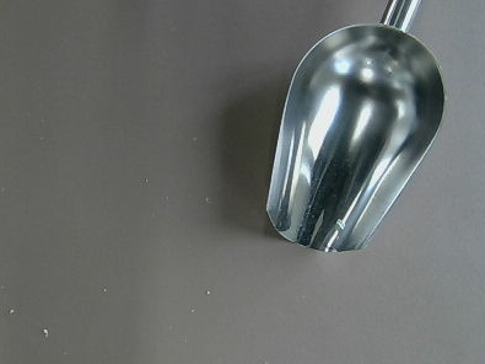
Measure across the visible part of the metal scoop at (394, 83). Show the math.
Actual size ≈ 8.9 cm
Opposite edges: (306, 54), (443, 100)
Size in the image = sqrt((443 - 306)^2 + (100 - 54)^2) = 145 px
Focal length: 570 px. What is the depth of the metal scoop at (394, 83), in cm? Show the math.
Depth = focal length * actual size / size in the image = 570 * 8.9 / 145 = 35.0 cm
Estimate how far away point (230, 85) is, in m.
0.392
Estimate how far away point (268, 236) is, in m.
0.389
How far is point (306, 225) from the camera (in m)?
0.382
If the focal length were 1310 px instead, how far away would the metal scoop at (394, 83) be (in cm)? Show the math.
Depth = focal length * actual size / size in the image = 1310 * 8.9 / 145 = 80.4 cm
